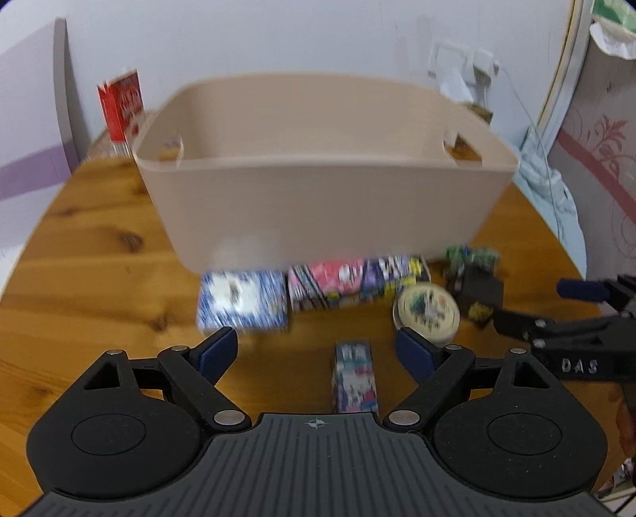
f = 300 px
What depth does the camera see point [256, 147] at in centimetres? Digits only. 34.0
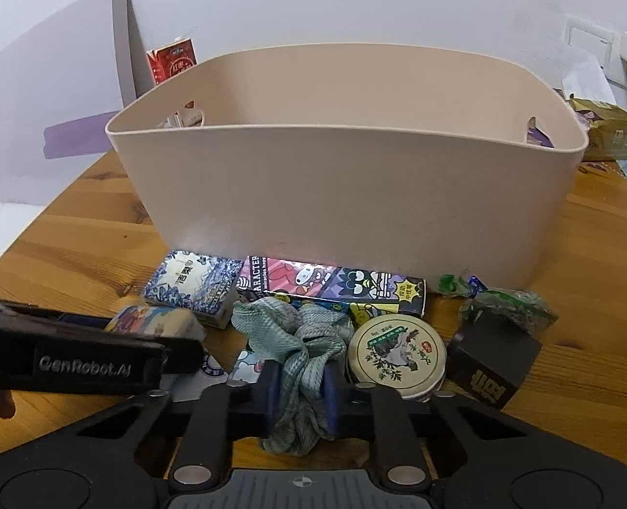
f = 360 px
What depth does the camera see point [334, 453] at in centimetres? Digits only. 16.0
